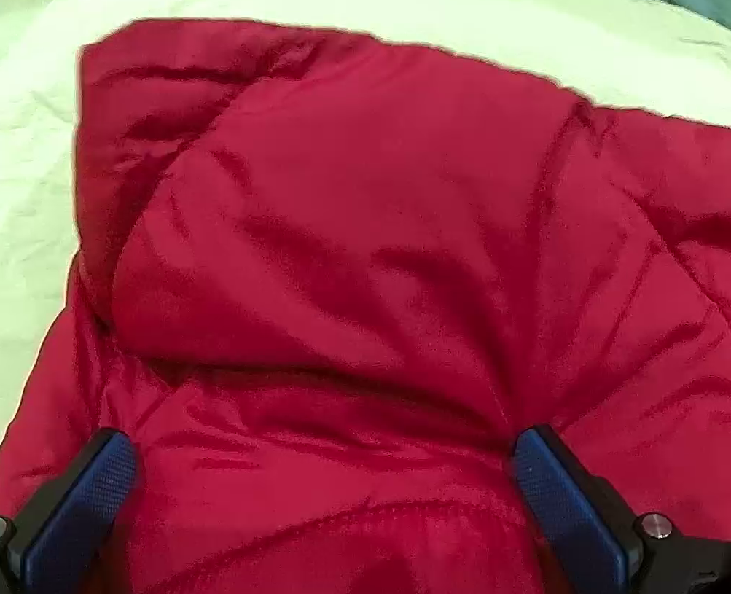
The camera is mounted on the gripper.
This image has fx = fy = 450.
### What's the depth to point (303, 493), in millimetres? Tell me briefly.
Along the camera's viewing axis, point (303, 493) is 106 mm out.

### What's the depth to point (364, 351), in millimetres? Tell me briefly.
Along the camera's viewing axis, point (364, 351) is 114 mm out.

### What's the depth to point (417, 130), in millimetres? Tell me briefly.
Along the camera's viewing axis, point (417, 130) is 126 mm out.

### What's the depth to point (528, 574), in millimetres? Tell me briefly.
Along the camera's viewing axis, point (528, 574) is 93 mm out.

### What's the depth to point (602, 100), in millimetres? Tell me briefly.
Along the camera's viewing axis, point (602, 100) is 234 mm out.

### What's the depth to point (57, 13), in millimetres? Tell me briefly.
Along the camera's viewing axis, point (57, 13) is 231 mm out.

